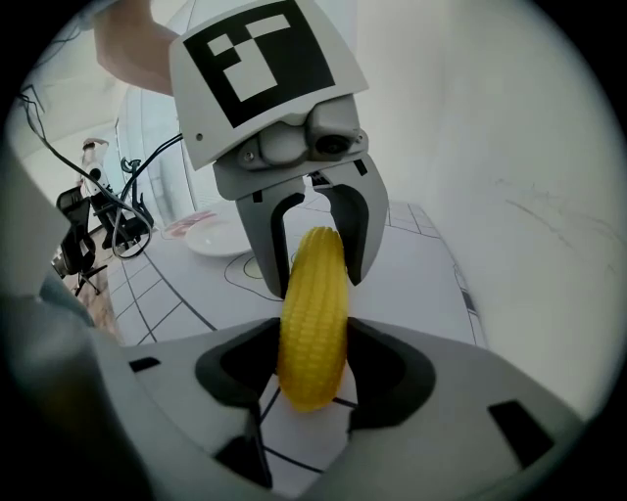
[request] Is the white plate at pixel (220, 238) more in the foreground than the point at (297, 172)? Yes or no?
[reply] no
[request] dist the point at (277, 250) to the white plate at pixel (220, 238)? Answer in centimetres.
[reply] about 16.6 centimetres
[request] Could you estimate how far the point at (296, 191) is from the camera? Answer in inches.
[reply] about 3.6 inches
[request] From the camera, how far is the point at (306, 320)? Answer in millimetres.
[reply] about 87 millimetres
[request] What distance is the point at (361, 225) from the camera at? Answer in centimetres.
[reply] about 11.3 centimetres
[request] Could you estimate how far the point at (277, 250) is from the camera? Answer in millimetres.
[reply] about 107 millimetres
